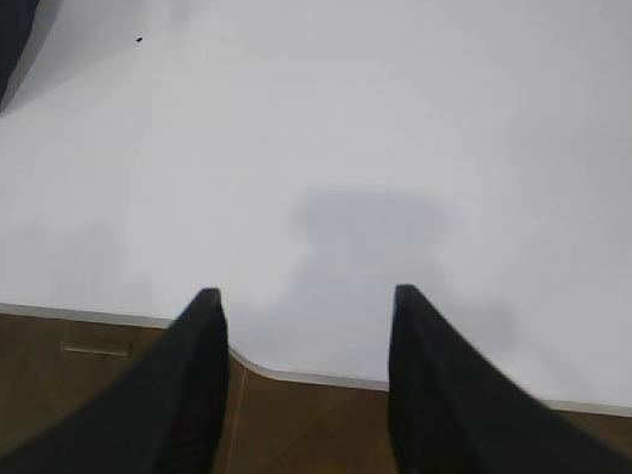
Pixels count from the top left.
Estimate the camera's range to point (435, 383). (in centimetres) 9 centimetres
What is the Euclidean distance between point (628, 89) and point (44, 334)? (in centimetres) 115 centimetres
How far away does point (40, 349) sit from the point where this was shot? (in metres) 1.21 metres
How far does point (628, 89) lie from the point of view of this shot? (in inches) 18 inches
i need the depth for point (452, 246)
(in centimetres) 39 centimetres
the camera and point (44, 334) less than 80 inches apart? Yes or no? Yes
